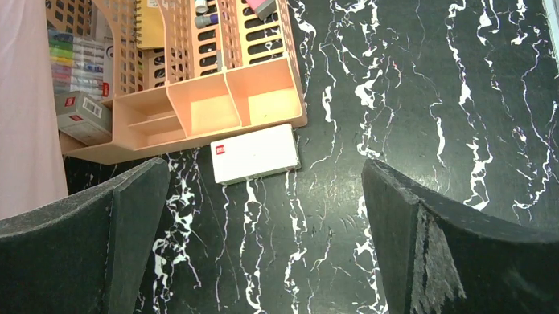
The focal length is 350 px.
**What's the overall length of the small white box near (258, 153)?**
About 11.3 centimeters

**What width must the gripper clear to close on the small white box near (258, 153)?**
About 5.9 centimeters

